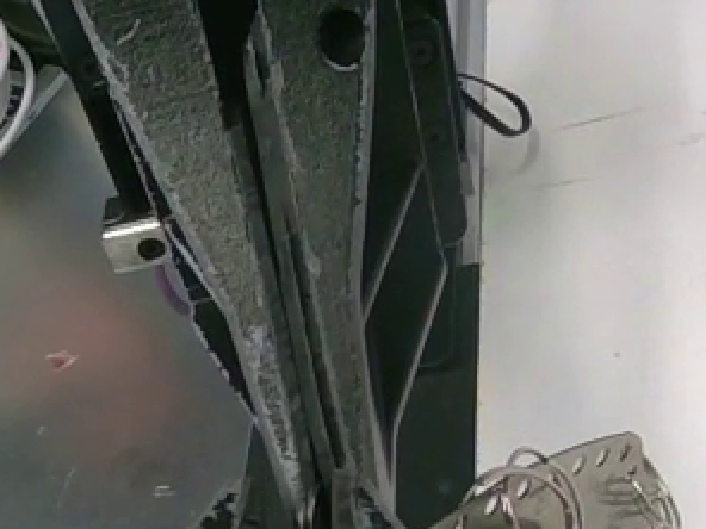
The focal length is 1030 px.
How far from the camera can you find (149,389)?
60.1cm

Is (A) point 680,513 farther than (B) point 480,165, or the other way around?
(B) point 480,165

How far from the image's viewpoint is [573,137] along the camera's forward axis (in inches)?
22.88

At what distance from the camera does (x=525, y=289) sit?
1.747ft

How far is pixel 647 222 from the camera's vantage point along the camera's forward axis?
527 mm

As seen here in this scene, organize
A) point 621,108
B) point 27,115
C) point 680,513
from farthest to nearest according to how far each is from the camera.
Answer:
point 27,115 → point 621,108 → point 680,513

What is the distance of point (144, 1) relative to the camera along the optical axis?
162 mm

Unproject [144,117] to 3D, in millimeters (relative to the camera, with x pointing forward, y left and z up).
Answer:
(164, 33, 23)

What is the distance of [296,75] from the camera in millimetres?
161

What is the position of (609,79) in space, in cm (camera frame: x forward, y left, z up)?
(59.6, -14.2, 10.2)

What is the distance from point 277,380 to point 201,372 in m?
0.44

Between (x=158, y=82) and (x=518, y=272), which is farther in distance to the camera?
(x=518, y=272)

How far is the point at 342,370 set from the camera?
158 mm

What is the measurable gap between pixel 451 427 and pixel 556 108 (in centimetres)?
20.6

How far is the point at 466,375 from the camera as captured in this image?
1.692 ft

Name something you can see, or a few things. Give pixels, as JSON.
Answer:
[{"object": "holed metal band", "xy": [602, 468]}]

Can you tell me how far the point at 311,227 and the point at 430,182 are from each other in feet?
0.18

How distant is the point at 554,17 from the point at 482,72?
54 mm
